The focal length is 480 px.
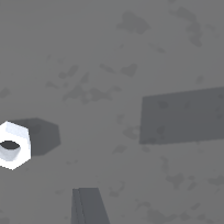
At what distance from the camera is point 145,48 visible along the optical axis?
184 millimetres

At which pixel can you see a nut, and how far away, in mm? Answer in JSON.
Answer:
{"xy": [8, 154], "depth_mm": 196}

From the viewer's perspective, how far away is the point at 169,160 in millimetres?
211

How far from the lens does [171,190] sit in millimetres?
219

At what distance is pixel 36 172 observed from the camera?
20.7 cm
